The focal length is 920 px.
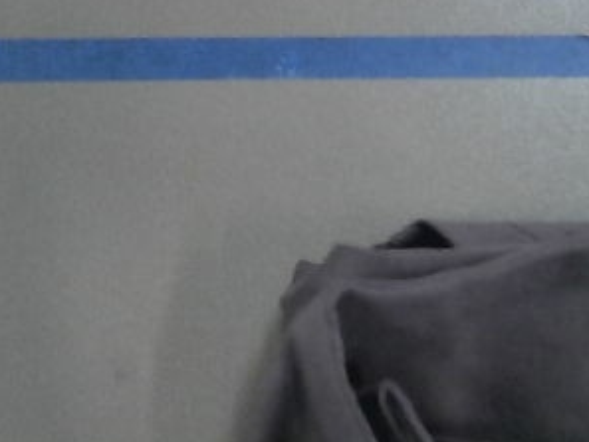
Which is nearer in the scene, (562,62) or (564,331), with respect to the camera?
(564,331)

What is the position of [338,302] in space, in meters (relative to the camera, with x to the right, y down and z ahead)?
(0.009, 0.016, 0.180)

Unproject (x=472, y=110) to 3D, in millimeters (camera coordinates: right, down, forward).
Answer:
(40, -25, 205)

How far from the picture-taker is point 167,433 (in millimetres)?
182

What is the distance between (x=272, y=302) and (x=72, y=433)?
47 millimetres

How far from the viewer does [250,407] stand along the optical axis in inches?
7.12

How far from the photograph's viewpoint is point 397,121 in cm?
20.4

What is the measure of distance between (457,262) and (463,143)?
31mm

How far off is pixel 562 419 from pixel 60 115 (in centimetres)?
12.5

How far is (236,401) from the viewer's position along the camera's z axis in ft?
0.601

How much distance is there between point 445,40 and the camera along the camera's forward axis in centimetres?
21.1

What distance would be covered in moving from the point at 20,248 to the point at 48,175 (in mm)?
17

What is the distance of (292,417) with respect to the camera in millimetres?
175

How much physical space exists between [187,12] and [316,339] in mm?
85

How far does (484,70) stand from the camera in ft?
0.683

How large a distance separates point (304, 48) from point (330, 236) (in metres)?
0.046

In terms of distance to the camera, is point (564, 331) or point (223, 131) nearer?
point (564, 331)

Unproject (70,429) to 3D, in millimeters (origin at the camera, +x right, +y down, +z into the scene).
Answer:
(-44, 41, 184)

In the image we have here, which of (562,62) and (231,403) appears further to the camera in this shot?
(562,62)

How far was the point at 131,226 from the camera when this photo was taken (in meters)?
0.198

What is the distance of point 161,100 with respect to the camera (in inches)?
8.21
